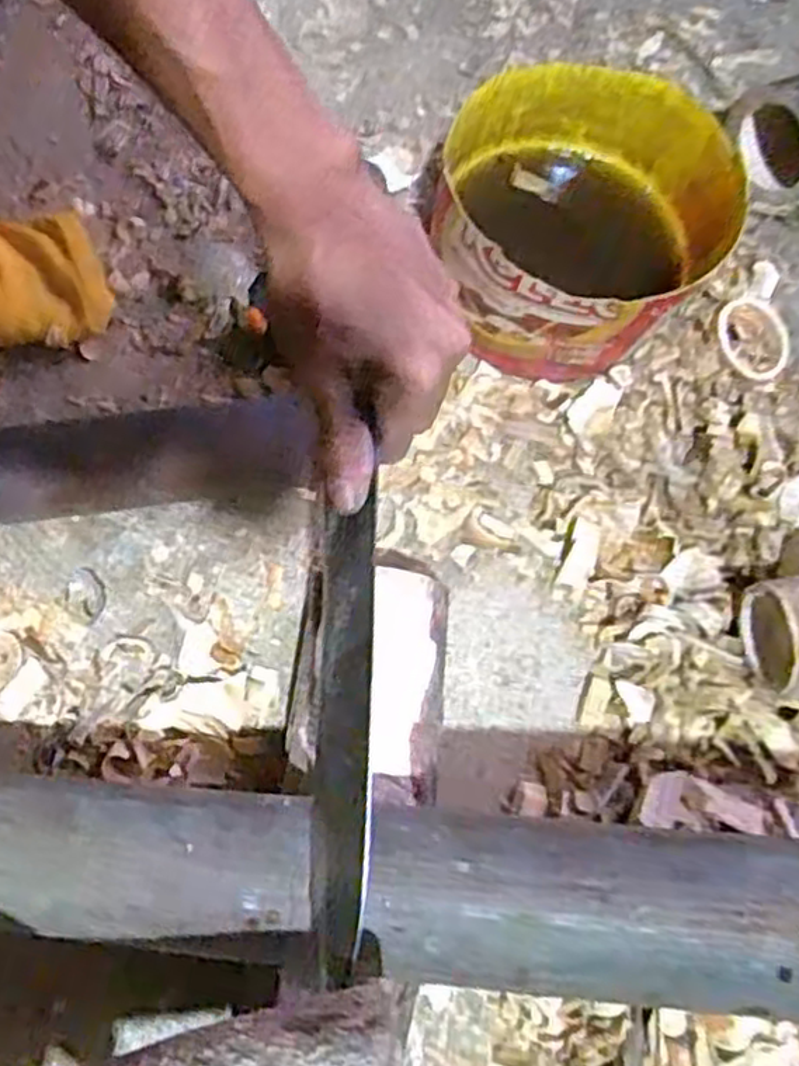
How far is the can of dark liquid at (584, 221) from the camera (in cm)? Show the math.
Endpoints: (420, 213), (748, 213)
True size ≈ 18.4 cm
Apparent size = 748 - 420 = 328 px
Focal length ≈ 880 px
Distance = focal length × true size / apparent size = 880 × 18.4 / 328 = 49.4 cm
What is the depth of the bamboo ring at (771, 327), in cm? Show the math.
Endpoints: (754, 297), (755, 385)
True size ≈ 5.0 cm
Apparent size = √((755 - 754)² + (385 - 297)²) = 88 px
Distance = focal length × true size / apparent size = 880 × 5.0 / 88 = 50.0 cm
